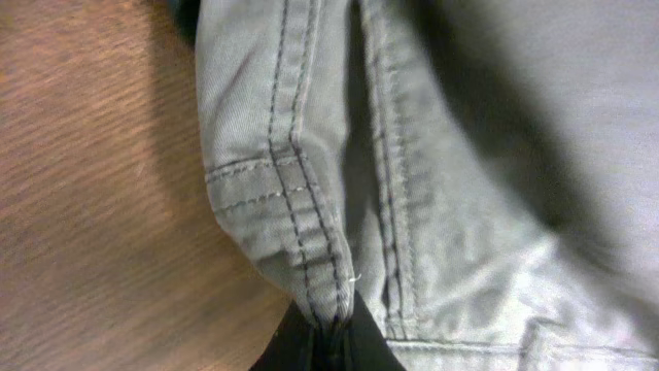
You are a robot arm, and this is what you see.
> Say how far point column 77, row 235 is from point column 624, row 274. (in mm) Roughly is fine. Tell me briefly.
Best guess: 214 mm.
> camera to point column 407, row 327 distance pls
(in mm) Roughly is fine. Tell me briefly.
About 125 mm from the camera.
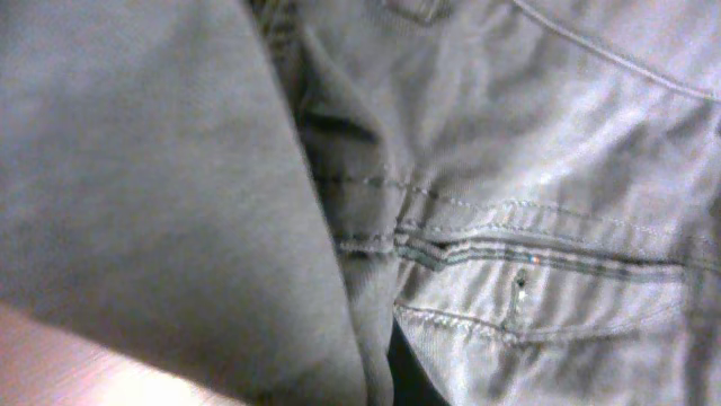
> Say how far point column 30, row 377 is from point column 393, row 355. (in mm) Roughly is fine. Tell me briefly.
Best guess: 111 mm.
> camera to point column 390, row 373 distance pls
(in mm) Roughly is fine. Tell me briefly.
About 63 mm from the camera.
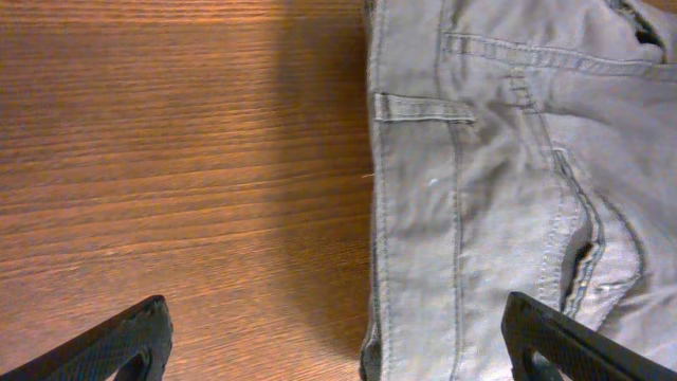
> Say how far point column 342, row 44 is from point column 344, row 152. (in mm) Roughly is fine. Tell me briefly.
Best guess: 57 mm.
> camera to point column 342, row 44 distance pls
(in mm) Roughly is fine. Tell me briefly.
About 183 mm from the camera.
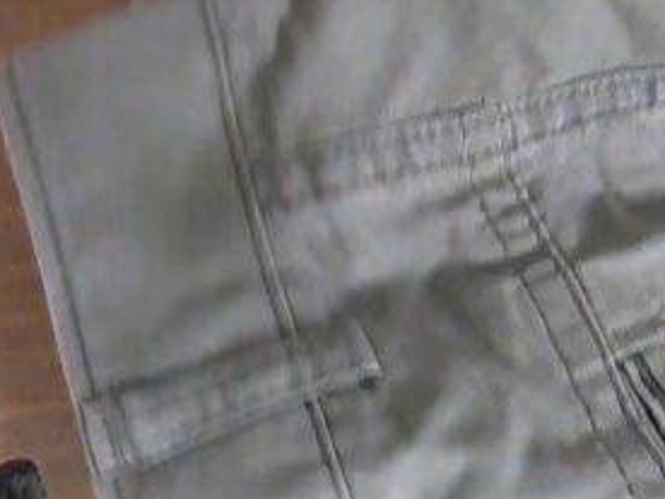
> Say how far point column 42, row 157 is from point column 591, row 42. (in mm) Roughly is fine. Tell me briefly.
Best guess: 125 mm.
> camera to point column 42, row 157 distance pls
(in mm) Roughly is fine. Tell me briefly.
About 170 mm from the camera.
